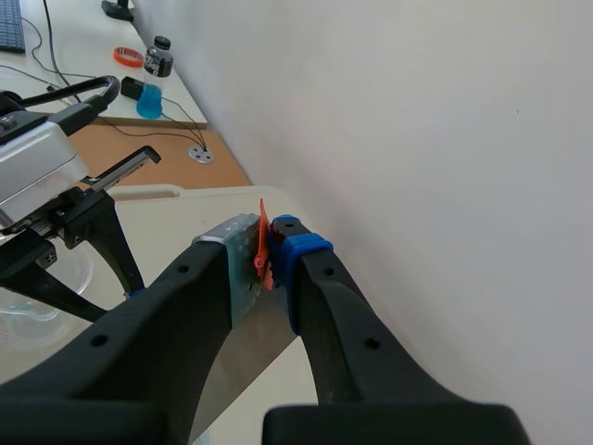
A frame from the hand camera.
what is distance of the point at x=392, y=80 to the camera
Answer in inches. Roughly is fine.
26
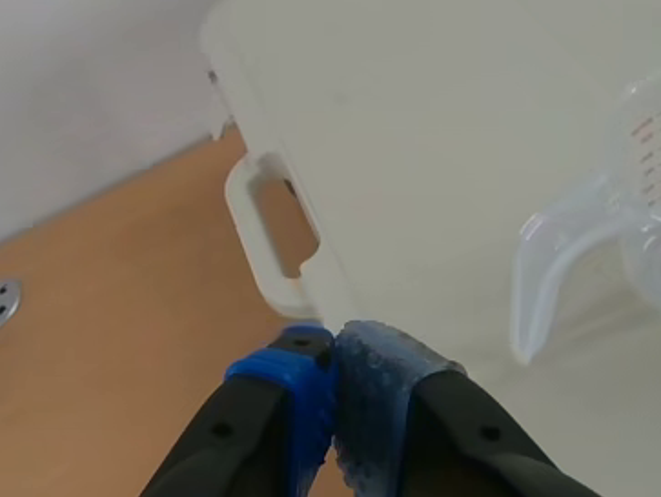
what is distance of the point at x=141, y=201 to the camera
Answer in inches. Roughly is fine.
33
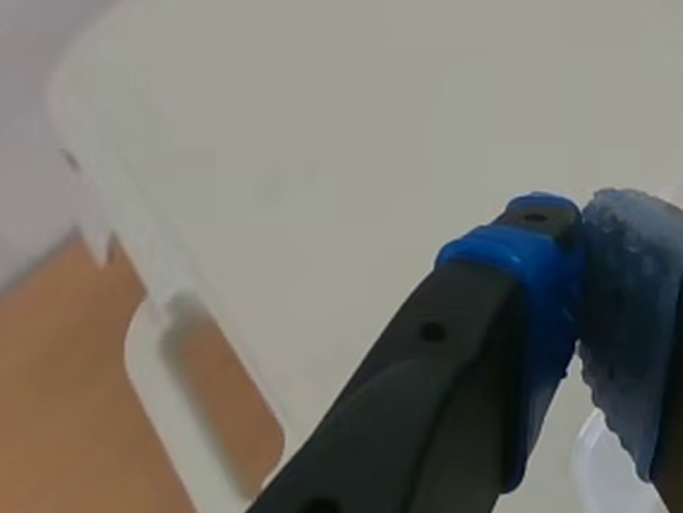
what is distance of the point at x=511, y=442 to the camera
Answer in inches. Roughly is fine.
4
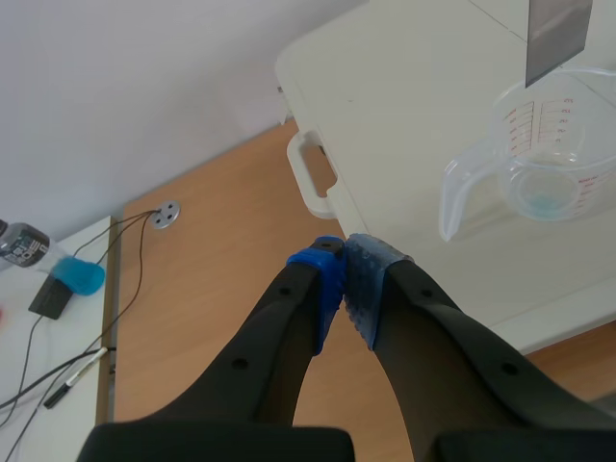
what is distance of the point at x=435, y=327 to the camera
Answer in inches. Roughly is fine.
3
